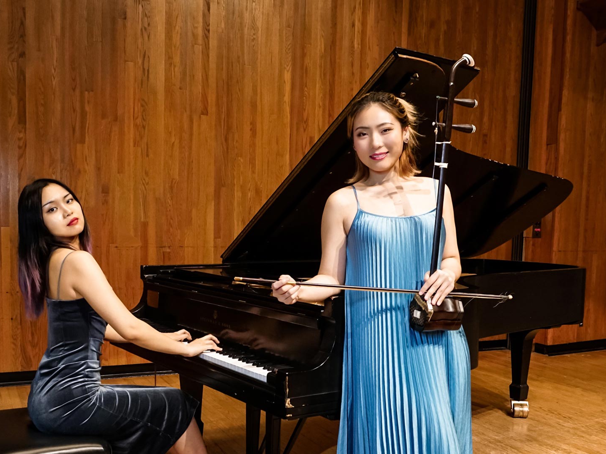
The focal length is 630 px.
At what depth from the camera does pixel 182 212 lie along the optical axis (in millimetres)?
4792

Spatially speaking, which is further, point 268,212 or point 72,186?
point 72,186

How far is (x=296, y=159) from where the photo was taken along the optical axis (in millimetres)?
5176

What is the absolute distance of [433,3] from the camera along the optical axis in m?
5.71

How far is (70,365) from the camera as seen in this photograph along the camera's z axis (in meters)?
2.08

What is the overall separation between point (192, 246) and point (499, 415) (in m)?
2.51

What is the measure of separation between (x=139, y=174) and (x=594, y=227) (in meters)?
4.42

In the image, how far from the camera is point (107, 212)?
4565 mm

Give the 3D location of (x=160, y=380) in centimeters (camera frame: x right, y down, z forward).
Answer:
(-104, 112, 455)

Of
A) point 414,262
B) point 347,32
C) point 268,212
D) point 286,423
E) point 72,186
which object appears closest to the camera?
point 414,262

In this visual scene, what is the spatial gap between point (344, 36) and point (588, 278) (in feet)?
11.2

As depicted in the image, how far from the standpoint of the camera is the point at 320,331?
2037mm

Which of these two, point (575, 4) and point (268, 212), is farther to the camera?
point (575, 4)

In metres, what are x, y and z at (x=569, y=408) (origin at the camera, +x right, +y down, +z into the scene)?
(1.79, 1.22, 4.19)

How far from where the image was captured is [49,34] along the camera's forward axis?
435cm

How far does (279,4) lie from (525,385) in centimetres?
339

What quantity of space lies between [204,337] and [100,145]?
2648 mm

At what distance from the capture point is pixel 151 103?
4653 millimetres

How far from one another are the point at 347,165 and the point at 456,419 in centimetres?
116

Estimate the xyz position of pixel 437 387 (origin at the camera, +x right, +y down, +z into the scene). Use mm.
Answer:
(407, 487, 1894)

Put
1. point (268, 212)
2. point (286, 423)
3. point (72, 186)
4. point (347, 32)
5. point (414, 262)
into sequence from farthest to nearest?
point (347, 32) → point (72, 186) → point (286, 423) → point (268, 212) → point (414, 262)

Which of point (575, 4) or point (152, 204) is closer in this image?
point (152, 204)

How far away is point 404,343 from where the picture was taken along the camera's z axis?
1.90 metres
